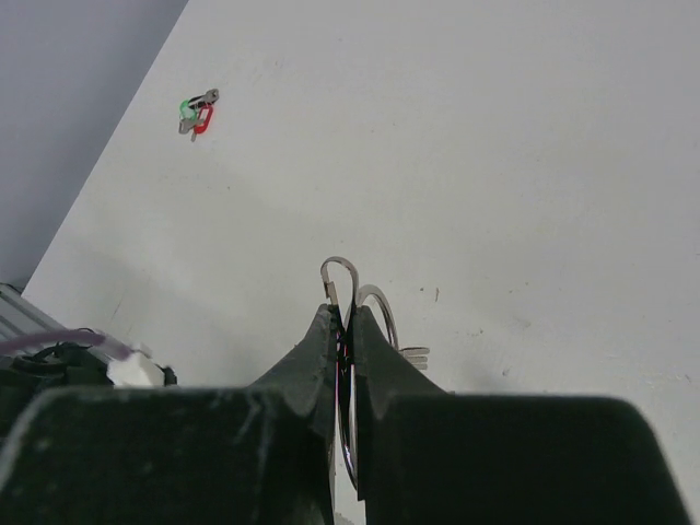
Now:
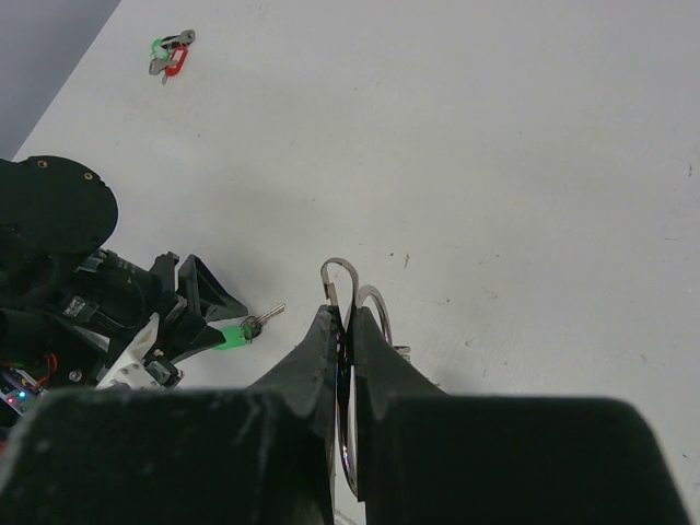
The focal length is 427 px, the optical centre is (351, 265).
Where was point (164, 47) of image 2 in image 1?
[191, 107]
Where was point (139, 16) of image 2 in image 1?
[166, 81]
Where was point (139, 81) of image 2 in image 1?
[170, 141]
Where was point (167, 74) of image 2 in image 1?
[196, 132]
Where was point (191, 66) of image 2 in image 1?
[218, 122]
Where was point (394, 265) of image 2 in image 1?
[425, 299]
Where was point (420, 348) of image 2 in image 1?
[458, 380]
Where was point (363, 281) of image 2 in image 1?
[396, 318]
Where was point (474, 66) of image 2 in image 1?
[485, 99]
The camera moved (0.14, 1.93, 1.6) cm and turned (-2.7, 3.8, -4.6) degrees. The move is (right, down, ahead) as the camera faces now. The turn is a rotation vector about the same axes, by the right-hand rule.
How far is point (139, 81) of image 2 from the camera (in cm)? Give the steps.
In image 1: (170, 141)
Lens distortion: small
Corrected for the turn = (170, 141) rotated by (2.7, -3.8, 4.6) degrees = (144, 99)
Shift in y = 99 - 81 = 18 px
Pixels from centre = 99 - 265 = -166 px
Depth = (focal length × move down - pixels from centre × move ahead) / shift = (427 × 1.93 - (-166) × 1.6) / 18 = (824.11 - (-265.6)) / 18 = 1089.71 / 18 = 60.5 cm
